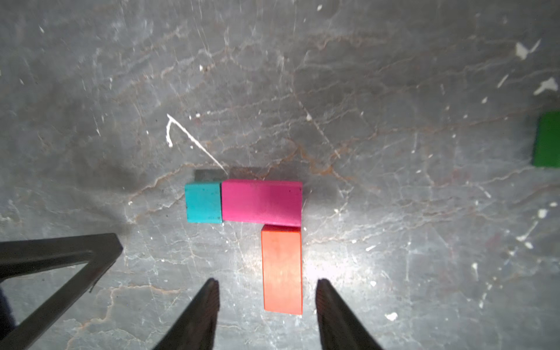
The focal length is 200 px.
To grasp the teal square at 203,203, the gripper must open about 29mm.
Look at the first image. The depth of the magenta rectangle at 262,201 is 143mm.
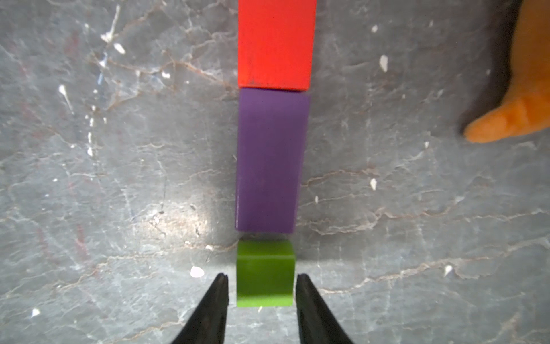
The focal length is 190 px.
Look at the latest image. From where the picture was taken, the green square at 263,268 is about 96mm away.
